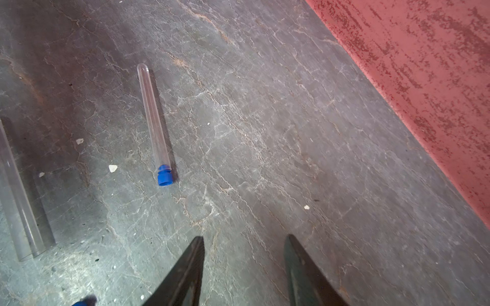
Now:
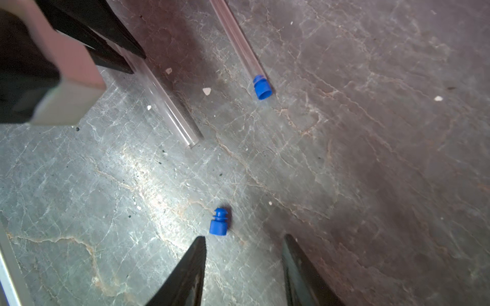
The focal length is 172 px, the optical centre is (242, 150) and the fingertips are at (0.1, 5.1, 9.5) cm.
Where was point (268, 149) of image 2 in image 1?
[156, 236]
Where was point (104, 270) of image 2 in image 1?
out of view
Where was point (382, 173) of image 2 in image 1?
[254, 271]
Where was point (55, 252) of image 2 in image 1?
out of view
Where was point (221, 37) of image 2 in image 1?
[143, 121]
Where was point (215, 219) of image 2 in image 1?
out of view
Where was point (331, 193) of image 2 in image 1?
[206, 289]
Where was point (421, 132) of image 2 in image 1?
[291, 235]
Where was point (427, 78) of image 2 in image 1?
[301, 189]
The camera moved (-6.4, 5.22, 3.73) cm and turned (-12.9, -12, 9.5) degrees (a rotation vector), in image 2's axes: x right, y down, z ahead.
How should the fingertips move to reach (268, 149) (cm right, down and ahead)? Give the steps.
Same point in image 1: (156, 236)
Lens distortion: small
With the camera's turn undone = (156, 236) rotated by (12.9, 12, -9.5) degrees = (212, 196)
Parallax in x = 212 - 268 = -56 px
Pixels from centre = 212 - 242 = -30 px
Depth = (focal length × move right - pixels from centre × move ahead) / parallax = (172 × (-6.4) - (-30) × 3.73) / (-56) = (-1100.8 - (-111.9)) / (-56) = -988.9 / (-56) = 17.7 cm
Right of the camera = (x - centre x) × depth / focal length = (268 - 242) × 17.7 / 172 = 2.7 cm
Down from the camera = (y - centre y) × depth / focal length = (149 - 150) × 17.7 / 172 = -0.1 cm
Offset = (right, down, depth) - fingertips = (2.7, -0.1, 17.7) - (0.1, 5.1, 9.5) = (2.6, -5.2, 8.2) cm
If I closed now, would that point be between the fingertips? no
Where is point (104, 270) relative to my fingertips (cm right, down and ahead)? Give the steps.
Same point in image 1: out of view, so can't triangulate
Depth by eye ≈ 15.8 cm
Right of the camera ≈ -12.7 cm
Down from the camera ≈ 10.3 cm
Offset = (right, down, depth) - fingertips = (-12.7, 10.3, 15.8) - (0.1, 5.1, 9.5) = (-12.8, 5.2, 6.3) cm
If I closed now, would that point be between the fingertips? no
